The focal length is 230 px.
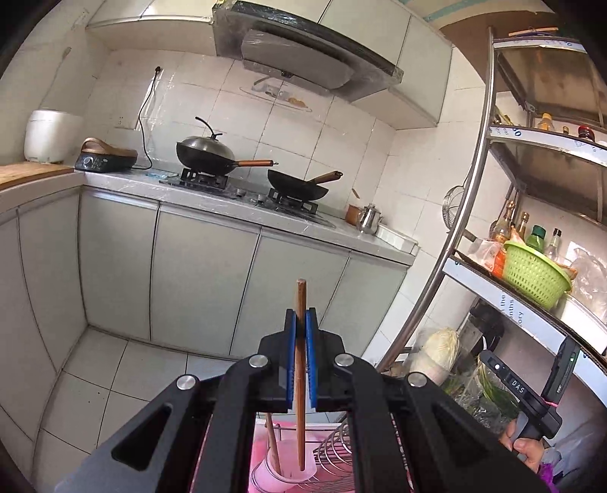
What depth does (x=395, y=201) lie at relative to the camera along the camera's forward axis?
4.288ft

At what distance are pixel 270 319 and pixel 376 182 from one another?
113.1 cm

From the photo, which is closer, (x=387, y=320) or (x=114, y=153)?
(x=114, y=153)

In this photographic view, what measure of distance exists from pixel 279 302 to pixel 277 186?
52.5 centimetres

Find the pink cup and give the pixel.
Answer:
[285,468]

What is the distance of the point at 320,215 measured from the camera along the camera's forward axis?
122.8 centimetres

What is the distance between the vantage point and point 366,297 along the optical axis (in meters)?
1.11

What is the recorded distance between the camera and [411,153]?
1.23 metres

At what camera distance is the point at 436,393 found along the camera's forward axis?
60 millimetres

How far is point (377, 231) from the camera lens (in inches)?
49.91

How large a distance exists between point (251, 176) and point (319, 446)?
1.29 metres

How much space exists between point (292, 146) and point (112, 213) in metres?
1.02

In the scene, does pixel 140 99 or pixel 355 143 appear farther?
pixel 355 143

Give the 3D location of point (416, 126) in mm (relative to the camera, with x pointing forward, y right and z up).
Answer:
(1165, 722, 816)

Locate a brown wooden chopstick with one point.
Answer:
(300, 364)

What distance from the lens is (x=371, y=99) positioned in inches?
42.20

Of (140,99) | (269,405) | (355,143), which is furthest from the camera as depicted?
(355,143)

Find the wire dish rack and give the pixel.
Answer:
[337,447]

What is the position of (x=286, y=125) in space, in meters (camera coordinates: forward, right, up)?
(1.208, -0.086, 0.768)

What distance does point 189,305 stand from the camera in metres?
0.88
